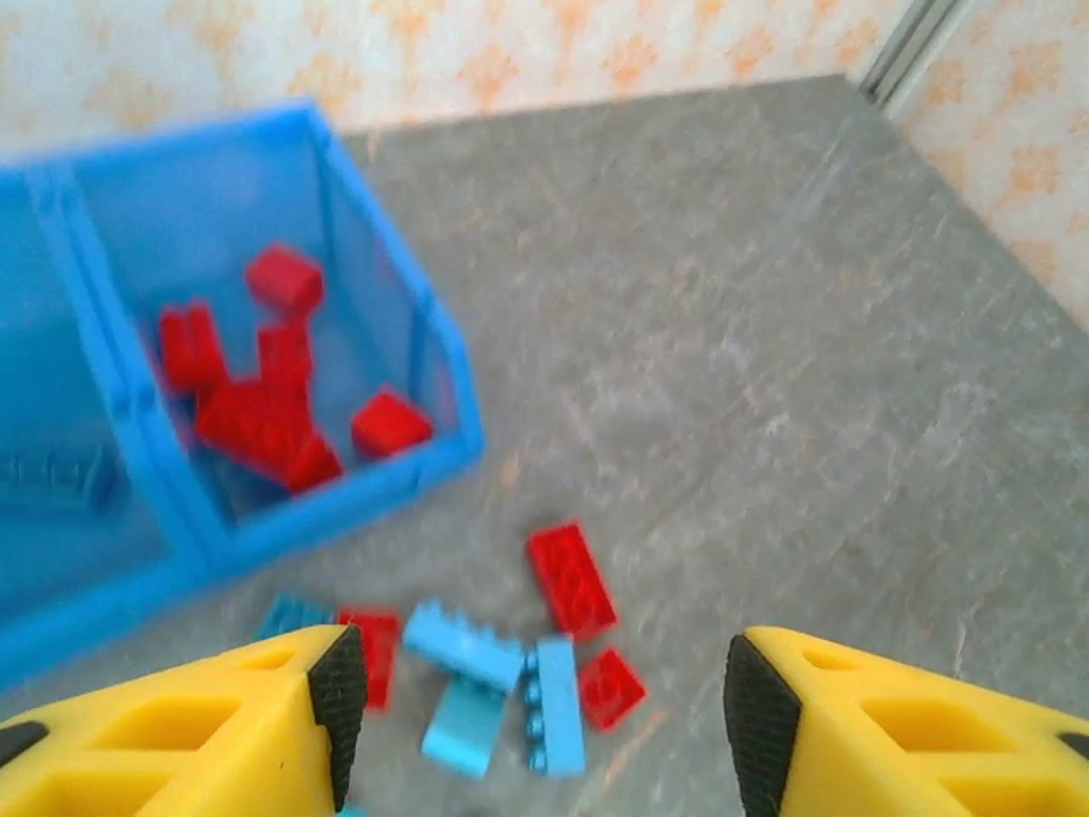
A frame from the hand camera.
Which one's further back, the light blue brick seen at (x=553, y=719) or the red lego seen at (x=562, y=557)?
A: the red lego
B: the light blue brick
Answer: A
What would the red lego seen at (x=562, y=557) measure tip to tip?
A: 114 millimeters
B: 64 millimeters
C: 202 millimeters
D: 359 millimeters
Answer: B
How wide is the red lego seen at (x=562, y=557) where the fingers would close on it?
A: 142 millimeters
B: 70 millimeters
C: 35 millimeters
D: 17 millimeters
Answer: C
